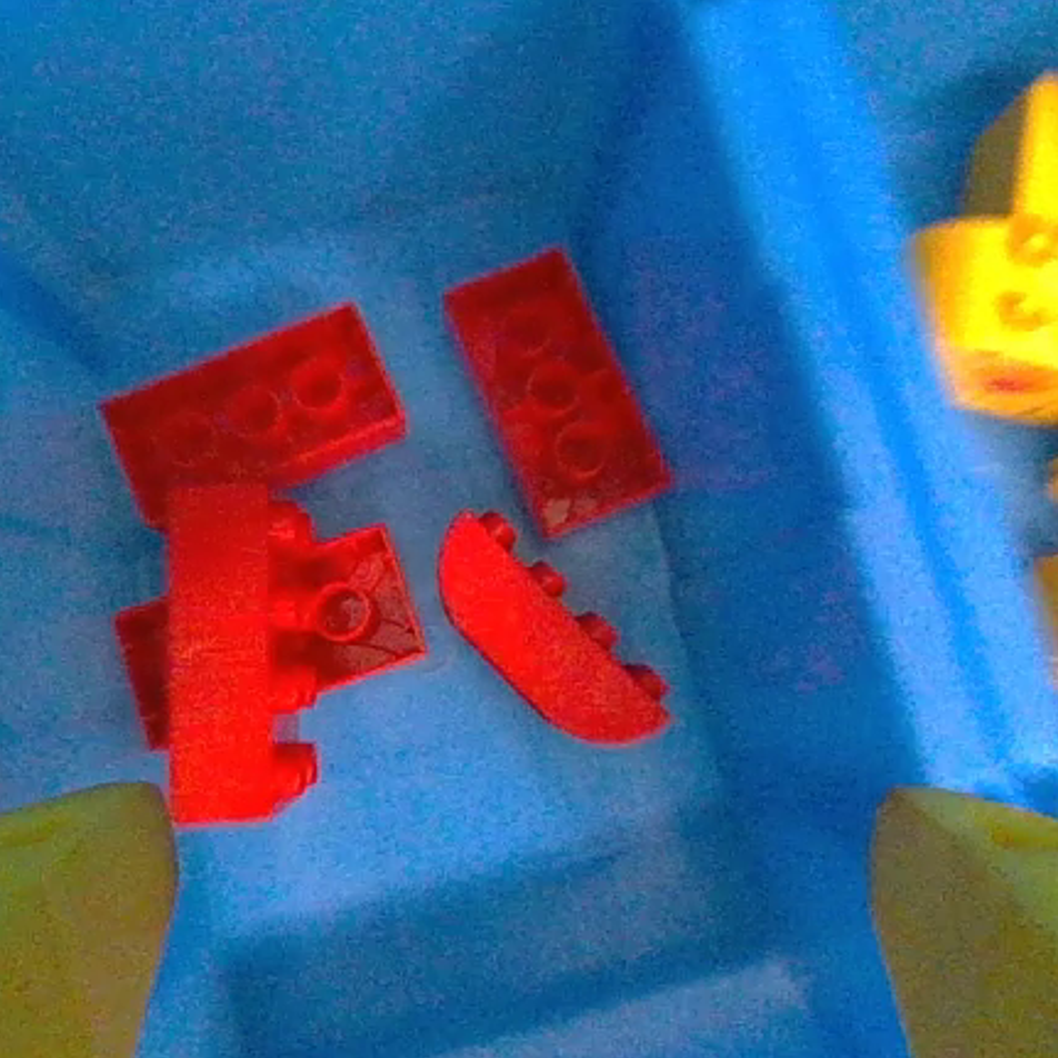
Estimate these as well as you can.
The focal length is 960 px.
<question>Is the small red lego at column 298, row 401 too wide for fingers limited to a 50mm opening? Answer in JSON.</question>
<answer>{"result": false}</answer>
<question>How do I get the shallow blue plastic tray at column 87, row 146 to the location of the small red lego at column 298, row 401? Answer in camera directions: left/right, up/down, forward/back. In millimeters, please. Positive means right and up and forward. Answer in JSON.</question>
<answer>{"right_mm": 33, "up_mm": -46, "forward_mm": 38}</answer>
